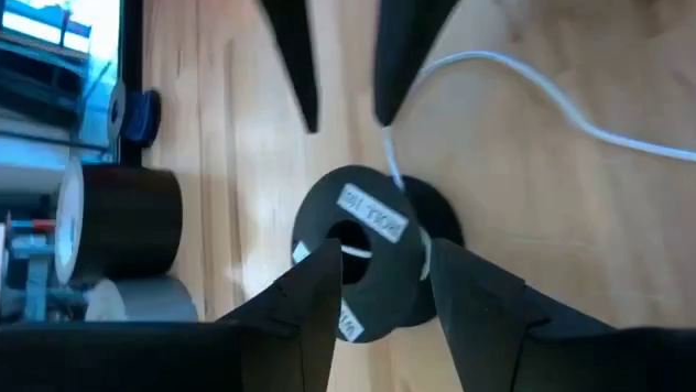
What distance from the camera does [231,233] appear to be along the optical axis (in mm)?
262

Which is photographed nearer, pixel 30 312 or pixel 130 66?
pixel 130 66

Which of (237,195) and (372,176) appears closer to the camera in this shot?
(372,176)

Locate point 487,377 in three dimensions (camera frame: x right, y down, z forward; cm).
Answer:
(2.8, 3.6, 7.1)

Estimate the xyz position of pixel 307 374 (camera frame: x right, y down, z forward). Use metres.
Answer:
(-0.007, 0.031, 0.061)

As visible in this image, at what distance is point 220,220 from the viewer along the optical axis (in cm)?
27.5

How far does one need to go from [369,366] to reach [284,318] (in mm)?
124

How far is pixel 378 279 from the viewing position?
0.399 ft

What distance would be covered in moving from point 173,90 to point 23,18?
4234 millimetres

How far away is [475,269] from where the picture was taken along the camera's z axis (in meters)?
0.081

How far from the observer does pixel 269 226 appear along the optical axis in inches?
9.13

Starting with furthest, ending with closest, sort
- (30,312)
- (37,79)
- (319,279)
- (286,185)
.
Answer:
(37,79) > (30,312) > (286,185) > (319,279)

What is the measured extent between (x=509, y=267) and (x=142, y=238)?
29.0 cm

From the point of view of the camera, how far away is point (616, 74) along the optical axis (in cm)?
11.3

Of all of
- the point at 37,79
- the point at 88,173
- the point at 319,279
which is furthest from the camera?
the point at 37,79

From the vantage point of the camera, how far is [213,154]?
29.3 cm

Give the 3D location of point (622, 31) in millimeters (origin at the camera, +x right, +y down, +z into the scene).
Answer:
(88, -53, 113)

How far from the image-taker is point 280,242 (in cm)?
22.2

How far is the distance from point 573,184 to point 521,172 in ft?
0.057

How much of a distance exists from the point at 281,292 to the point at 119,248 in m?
0.281

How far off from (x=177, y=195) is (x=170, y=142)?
6.5 cm

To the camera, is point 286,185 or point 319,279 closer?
point 319,279

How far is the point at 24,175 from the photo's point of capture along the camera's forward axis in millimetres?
3138
